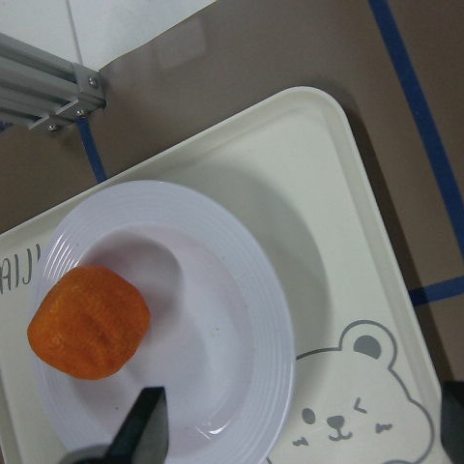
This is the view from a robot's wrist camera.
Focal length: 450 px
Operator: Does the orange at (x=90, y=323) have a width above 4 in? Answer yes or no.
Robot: no
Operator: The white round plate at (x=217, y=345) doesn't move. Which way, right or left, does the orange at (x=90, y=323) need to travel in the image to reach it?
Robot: right
